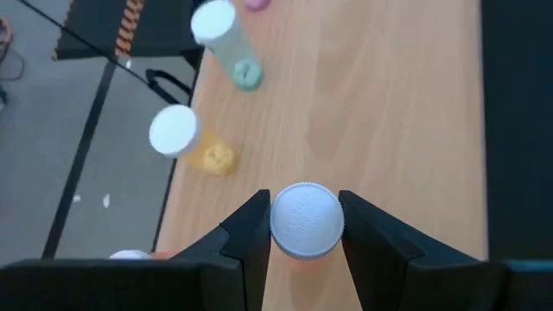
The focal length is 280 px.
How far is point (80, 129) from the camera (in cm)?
142.0
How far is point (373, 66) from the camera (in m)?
0.189
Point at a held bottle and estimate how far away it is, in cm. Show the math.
Location: (308, 221)
Edge pixels: (307, 182), (307, 259)
Apparent span = 259 - 182 = 77 px
Actual span: about 2.6 cm
Depth = focal length * actual span / apparent span = 280 * 2.6 / 77 = 9.5 cm
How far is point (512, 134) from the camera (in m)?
0.159
